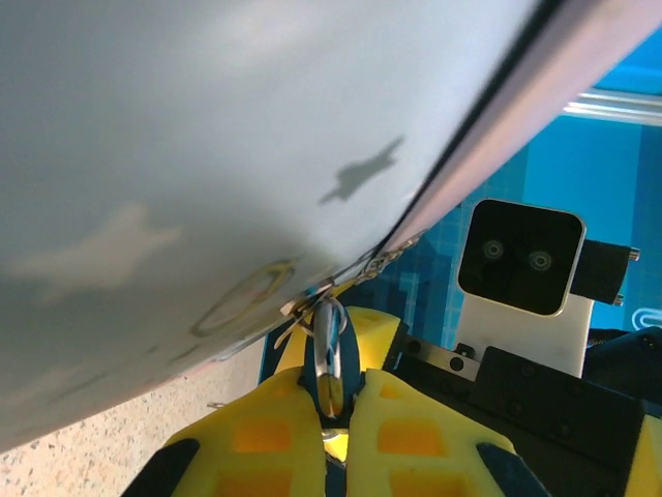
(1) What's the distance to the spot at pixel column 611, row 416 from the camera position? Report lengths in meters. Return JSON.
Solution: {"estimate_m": 0.137}
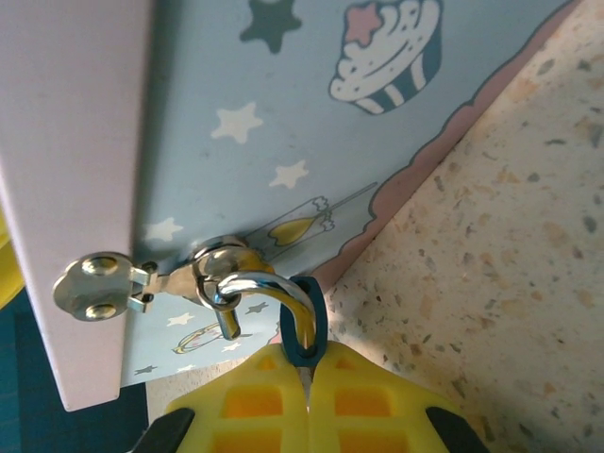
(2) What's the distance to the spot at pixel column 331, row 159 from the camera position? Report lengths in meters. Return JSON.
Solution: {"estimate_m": 0.067}
